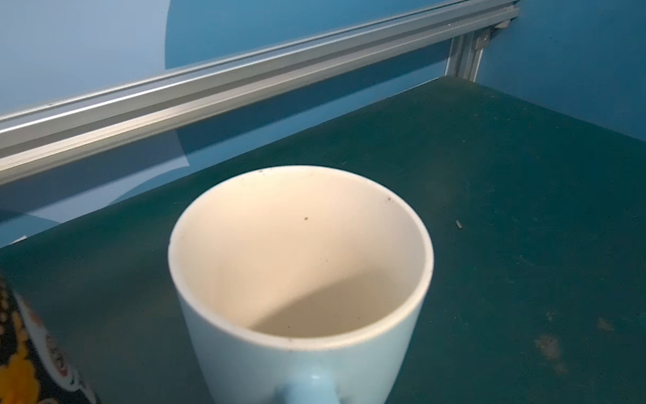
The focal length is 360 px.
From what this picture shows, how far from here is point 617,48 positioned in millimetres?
415

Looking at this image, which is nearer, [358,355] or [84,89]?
[358,355]

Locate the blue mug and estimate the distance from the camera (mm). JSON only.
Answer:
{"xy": [300, 356], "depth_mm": 84}

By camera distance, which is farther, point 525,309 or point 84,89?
point 84,89

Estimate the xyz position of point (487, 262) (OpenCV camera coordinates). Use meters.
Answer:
(0.113, 0.040, 0.249)

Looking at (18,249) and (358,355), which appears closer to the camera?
(358,355)

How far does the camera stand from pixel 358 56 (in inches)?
13.89

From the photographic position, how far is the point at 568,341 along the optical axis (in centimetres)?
20.2

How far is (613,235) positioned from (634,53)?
24.8 cm

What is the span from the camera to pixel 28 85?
239 mm

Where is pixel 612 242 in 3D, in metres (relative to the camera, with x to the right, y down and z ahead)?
(0.210, 0.029, 0.264)

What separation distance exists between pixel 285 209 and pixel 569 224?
246 mm

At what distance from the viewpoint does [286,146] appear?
0.371 meters

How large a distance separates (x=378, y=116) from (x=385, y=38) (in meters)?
0.078

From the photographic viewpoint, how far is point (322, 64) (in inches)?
13.21

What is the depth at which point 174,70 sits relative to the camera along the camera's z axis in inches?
10.76

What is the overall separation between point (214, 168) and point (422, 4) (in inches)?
12.22

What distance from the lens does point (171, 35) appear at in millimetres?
284
